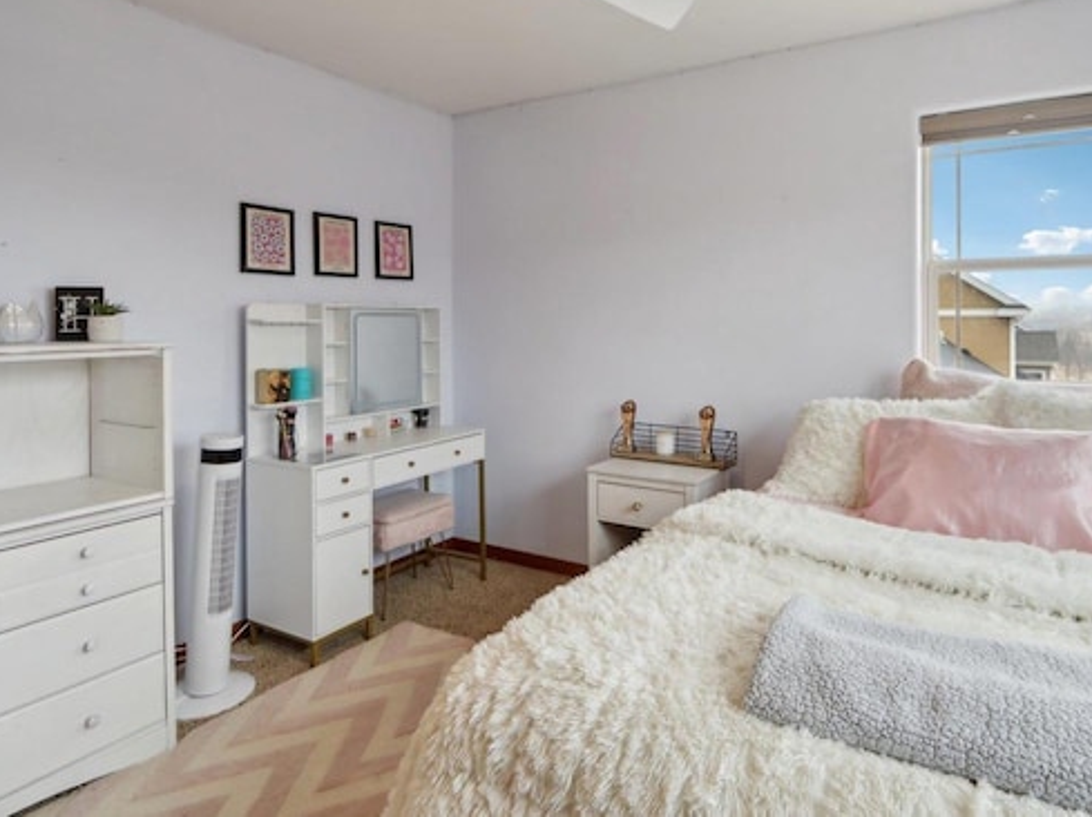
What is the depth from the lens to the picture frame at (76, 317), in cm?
224.0
